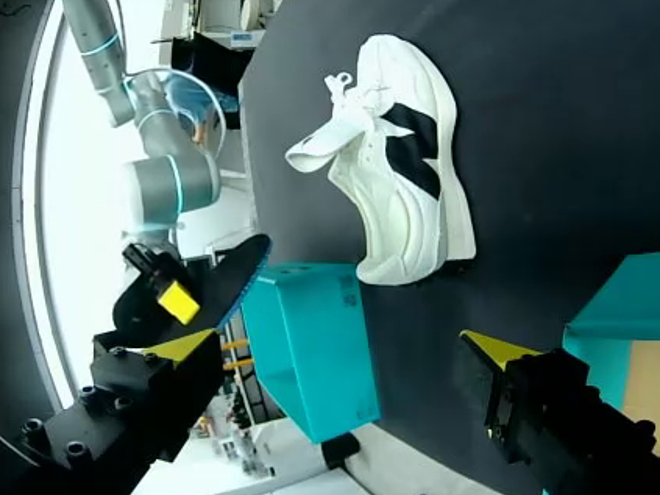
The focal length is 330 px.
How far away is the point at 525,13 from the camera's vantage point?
0.668 feet

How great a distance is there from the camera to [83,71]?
95.79 inches

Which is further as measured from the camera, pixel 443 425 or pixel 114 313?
pixel 443 425

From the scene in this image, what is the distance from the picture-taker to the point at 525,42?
21.6 cm

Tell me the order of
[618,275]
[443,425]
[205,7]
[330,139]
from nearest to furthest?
1. [618,275]
2. [330,139]
3. [443,425]
4. [205,7]

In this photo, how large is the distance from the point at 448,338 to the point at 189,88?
2368 millimetres

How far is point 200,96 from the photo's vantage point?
6.901ft

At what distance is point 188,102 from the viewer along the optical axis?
212.3cm

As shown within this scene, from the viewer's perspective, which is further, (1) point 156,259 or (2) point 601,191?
(1) point 156,259

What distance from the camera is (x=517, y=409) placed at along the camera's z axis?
0.061m

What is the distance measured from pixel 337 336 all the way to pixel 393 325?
10.0 cm

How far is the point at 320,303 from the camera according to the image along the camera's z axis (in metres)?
0.516

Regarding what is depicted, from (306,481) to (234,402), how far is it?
109.1cm

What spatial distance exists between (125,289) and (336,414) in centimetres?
38.9

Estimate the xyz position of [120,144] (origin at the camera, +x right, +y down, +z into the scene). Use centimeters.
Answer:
(-209.9, -96.3, 269.1)

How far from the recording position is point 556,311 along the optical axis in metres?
0.246

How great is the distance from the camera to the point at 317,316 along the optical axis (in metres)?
0.513

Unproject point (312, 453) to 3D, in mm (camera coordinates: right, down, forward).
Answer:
(-176, 1981, 2714)

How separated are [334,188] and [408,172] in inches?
11.15

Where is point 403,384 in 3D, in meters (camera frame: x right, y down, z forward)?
(0.112, 0.218, 0.479)

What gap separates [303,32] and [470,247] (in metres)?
0.562

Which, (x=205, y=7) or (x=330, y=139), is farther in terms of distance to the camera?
(x=205, y=7)

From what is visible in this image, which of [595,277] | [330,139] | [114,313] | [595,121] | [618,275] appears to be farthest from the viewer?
[114,313]
